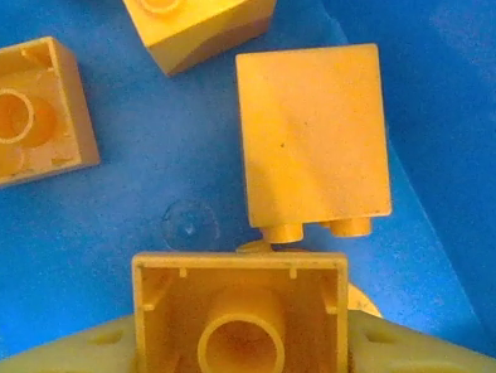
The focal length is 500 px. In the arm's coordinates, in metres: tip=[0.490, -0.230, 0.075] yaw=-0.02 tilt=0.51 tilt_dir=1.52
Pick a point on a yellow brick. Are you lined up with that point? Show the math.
Yellow brick: at (241, 349)
Spot straight below the gripper: (240, 340)
Offset right in the image ~ 0.000 m
Offset up in the image ~ 0.002 m
Image right, in the arm's axes = (cos(yaw), sin(yaw)) = (cos(-0.02), sin(-0.02)) = (1.000, -0.020)
Image up, in the arm's axes = (-sin(yaw), cos(yaw)) = (0.020, 1.000)
Move = offset right * image right + offset up * image up = 0.000 * (1.000, -0.020) + 0.002 * (0.020, 1.000) = (0.000, 0.002) m
New position = tip + move = (0.490, -0.230) + (0.000, 0.002) = (0.490, -0.228) m
Distance to move = sqrt(0.000**2 + 0.002**2) = 0.002 m
Lined up (within 0.02 m)? 0.002 < 0.02, so yes
